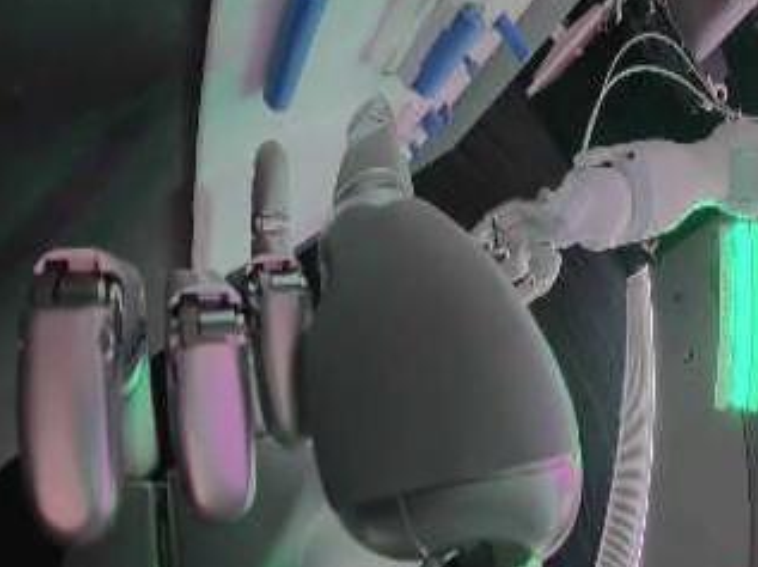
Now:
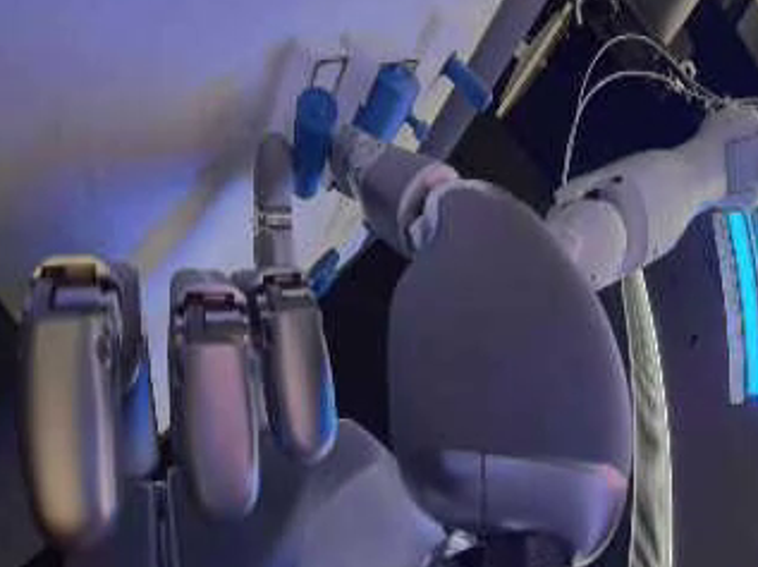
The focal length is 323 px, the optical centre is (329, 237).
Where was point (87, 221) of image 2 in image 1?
[273, 46]
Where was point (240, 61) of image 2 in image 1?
out of view
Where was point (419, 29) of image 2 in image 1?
out of view
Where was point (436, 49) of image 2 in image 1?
[492, 5]
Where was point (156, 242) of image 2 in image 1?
[297, 87]
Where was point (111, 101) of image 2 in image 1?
out of view
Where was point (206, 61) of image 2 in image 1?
out of view
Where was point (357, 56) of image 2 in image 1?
out of view
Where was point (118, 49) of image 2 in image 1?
out of view
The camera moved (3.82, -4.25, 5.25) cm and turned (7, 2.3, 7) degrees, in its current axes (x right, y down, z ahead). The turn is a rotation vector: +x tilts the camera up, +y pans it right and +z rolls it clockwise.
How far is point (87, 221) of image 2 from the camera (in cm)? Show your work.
Same point in image 1: (273, 46)
Lens distortion: too large to triangulate
Depth by eye ≈ 8.3 cm
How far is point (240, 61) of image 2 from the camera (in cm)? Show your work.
Same point in image 1: out of view, so can't triangulate
Depth by eye ≈ 9.6 cm
